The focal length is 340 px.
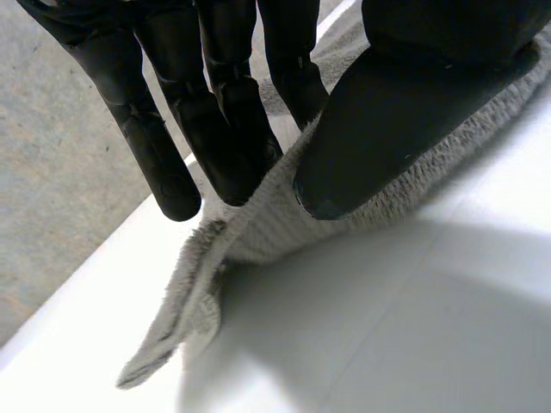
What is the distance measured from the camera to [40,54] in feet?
1.60

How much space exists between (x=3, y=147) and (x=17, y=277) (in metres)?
0.20

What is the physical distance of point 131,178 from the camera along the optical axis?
0.57 meters

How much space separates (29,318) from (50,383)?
1.095 feet

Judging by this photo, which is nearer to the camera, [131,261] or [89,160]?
[131,261]

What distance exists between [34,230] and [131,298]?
1.125 feet

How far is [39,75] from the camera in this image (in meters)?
0.49

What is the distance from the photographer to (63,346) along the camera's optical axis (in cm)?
30.7

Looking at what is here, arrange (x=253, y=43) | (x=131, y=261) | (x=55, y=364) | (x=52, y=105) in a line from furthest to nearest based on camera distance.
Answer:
(x=253, y=43) > (x=52, y=105) > (x=131, y=261) > (x=55, y=364)

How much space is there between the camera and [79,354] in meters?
0.27

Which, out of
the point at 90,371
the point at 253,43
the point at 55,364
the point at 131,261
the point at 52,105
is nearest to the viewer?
the point at 90,371

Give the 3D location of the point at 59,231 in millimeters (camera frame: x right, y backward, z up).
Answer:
(-342, -530, -36)

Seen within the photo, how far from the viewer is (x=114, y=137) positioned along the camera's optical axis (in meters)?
0.55

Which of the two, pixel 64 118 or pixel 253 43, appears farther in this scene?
pixel 253 43

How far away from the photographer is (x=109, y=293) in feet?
1.08

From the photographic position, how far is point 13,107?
0.48 m

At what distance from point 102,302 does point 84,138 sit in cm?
31.9

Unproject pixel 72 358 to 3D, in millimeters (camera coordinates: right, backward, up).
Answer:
(-163, -268, -120)

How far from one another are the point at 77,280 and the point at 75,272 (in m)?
0.08

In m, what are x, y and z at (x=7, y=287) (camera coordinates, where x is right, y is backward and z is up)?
(-0.408, -0.508, -0.119)

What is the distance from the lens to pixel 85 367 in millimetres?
239

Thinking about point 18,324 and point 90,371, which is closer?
point 90,371

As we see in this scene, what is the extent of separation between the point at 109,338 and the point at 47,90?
0.43 meters
